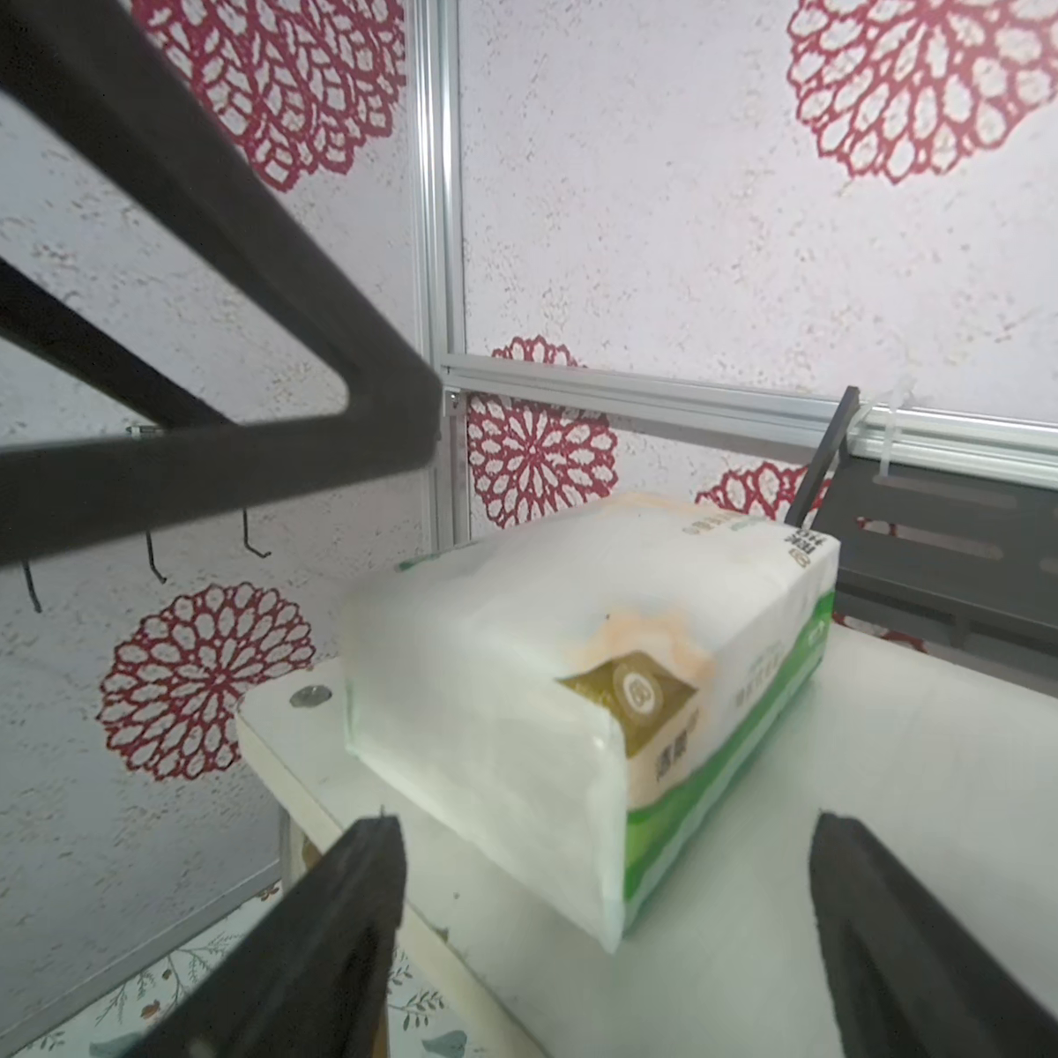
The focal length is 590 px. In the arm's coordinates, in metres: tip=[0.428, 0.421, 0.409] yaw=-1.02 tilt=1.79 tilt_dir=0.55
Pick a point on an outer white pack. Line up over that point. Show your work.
Outer white pack: pixel (573, 666)
Going straight down, the gripper lands at: (607, 1049)
Gap right in the picture ≈ -0.008 m
Gap up in the picture ≈ 0.032 m
Picture right, in the arm's axes = (cos(yaw), sin(yaw)) = (cos(-1.02), sin(-1.02)) = (0.523, -0.852)
Picture up, in the arm's axes = (-sin(yaw), cos(yaw)) = (0.852, 0.523)
Move = gap right × picture right + gap up × picture up = -0.008 × (0.523, -0.852) + 0.032 × (0.852, 0.523) = (0.023, 0.024) m
Goal = tip + move = (0.428, 0.421) + (0.023, 0.024) = (0.451, 0.445) m
Length of the move = √(0.023² + 0.024²) = 0.033 m
Lined up to begin with (within 0.02 m)? 0.033 ≥ 0.02, so no
